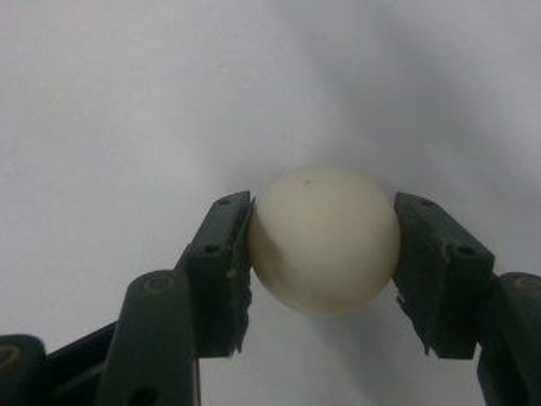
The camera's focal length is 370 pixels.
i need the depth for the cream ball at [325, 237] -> Approx. 7 centimetres
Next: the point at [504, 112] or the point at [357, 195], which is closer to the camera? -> The point at [357, 195]
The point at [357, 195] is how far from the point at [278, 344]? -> Approx. 8 centimetres
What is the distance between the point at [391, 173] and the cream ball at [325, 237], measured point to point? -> Approx. 7 centimetres
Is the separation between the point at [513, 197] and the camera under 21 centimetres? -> Yes
